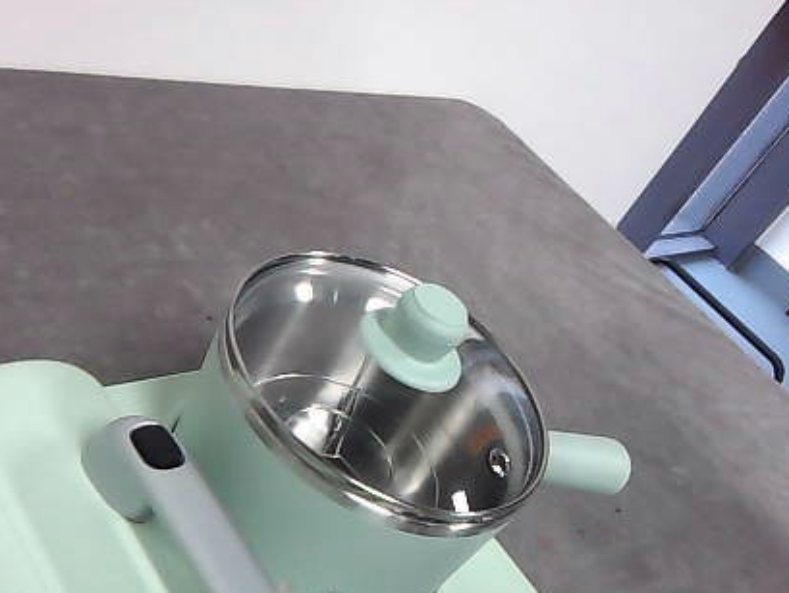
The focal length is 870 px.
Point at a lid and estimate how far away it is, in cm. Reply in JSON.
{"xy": [365, 375], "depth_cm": 38.2}
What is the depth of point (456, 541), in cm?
35.7
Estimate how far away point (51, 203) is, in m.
0.605
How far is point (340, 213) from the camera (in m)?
0.767
